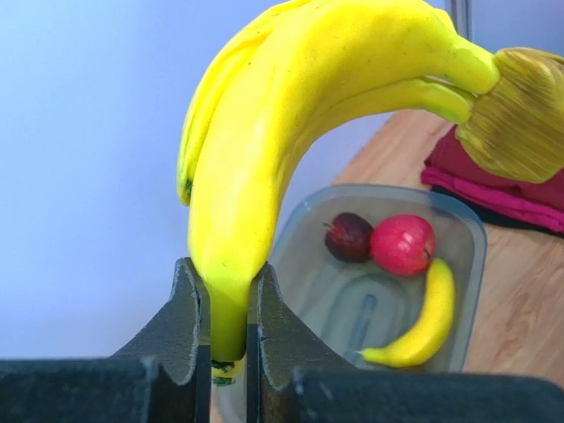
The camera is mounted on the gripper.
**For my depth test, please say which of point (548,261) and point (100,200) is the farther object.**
point (548,261)

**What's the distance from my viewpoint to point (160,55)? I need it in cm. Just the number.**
48.3

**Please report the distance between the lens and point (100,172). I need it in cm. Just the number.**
47.3

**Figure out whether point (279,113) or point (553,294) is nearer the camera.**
point (279,113)

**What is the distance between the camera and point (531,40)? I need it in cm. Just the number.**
78.6

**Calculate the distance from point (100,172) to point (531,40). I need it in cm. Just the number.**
71.0

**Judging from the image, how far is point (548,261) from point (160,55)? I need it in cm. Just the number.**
51.4

